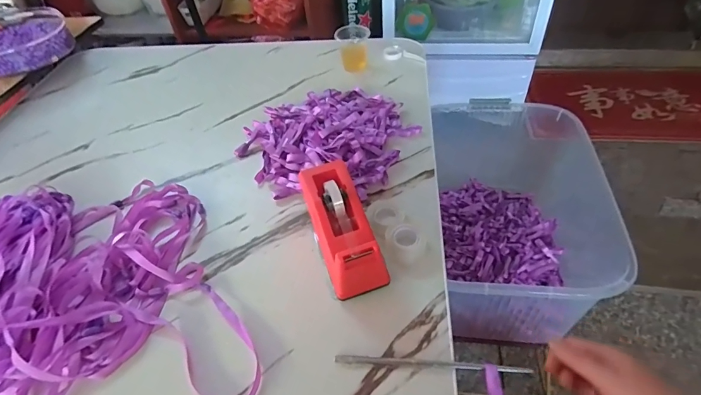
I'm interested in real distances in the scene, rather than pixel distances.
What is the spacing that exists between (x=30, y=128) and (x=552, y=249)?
3.456 ft

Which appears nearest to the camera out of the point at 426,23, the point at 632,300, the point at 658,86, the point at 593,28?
the point at 632,300

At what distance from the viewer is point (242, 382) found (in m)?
0.364

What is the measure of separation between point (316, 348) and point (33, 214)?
1.402 feet

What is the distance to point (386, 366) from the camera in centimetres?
36.7

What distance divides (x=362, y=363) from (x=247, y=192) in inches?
11.27

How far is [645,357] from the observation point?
1074 millimetres

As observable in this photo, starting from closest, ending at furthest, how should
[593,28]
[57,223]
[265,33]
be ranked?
[57,223], [265,33], [593,28]

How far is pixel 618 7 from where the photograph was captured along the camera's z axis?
2.160 metres

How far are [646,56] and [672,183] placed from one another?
91.5 cm

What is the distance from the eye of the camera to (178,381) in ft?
1.213

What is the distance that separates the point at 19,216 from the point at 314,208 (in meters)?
0.412

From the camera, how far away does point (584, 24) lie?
89.29 inches

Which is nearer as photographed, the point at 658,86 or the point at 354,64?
the point at 354,64

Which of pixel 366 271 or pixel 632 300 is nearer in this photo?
pixel 366 271

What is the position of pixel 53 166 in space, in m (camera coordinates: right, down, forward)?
(-0.497, -0.052, 0.641)

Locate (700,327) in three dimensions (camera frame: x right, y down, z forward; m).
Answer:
(0.997, 0.370, 1.092)

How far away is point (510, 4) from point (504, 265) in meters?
1.202

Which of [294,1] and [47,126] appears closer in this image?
[47,126]

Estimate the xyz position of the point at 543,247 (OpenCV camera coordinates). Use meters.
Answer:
(0.408, 0.106, 0.812)

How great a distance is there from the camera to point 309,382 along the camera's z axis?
36.3 centimetres

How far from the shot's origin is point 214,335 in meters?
0.391

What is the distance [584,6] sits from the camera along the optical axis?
2.254 m
